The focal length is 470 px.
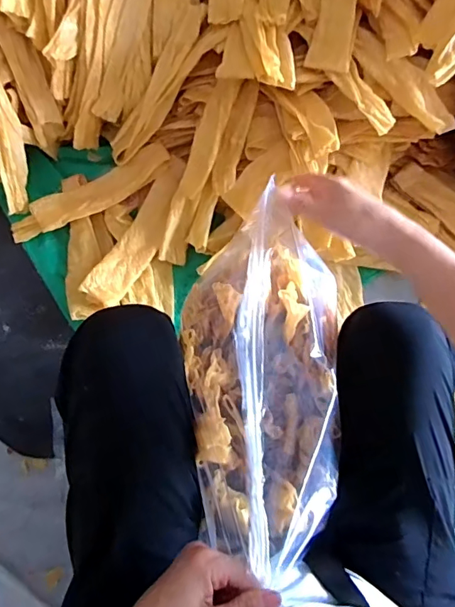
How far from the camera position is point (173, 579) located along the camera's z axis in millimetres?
338

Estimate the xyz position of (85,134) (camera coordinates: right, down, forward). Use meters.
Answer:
(-0.276, -0.328, 0.914)

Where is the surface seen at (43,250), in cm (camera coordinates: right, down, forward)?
(-35.7, -10.3, 91.3)

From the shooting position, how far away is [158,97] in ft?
2.929

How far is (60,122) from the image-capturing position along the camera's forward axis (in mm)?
923

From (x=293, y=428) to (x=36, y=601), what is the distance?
54.4 cm

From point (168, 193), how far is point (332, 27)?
15.41 inches

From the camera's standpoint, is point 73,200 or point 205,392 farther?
point 73,200

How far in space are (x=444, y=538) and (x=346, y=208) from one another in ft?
1.059

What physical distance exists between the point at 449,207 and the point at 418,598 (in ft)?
2.249

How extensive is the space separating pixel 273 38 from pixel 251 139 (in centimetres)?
16.0

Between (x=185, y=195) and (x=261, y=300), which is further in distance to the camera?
(x=185, y=195)

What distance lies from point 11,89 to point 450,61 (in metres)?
0.738

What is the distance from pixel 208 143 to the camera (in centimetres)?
85.6

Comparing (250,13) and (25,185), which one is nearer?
(250,13)

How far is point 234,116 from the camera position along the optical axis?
0.842 m

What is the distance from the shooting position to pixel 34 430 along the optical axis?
829mm

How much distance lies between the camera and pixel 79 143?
918 mm

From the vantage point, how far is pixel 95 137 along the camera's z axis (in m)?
0.927

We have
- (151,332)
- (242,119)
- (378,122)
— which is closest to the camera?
(151,332)

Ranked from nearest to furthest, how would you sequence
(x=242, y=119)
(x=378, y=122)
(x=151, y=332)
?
(x=151, y=332) < (x=378, y=122) < (x=242, y=119)

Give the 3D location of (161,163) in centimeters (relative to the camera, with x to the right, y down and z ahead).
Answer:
(-13.1, -27.7, 93.6)

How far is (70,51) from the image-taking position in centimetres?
81.4
